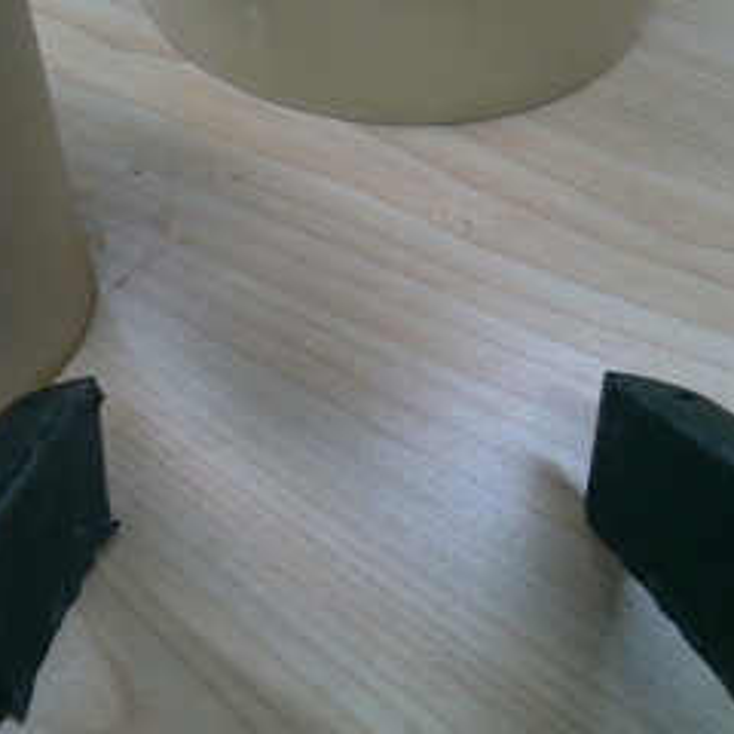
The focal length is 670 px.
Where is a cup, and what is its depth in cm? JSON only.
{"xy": [353, 59], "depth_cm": 13.5}
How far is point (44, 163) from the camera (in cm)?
9.1
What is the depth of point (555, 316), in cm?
12.1
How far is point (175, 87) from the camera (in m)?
0.152
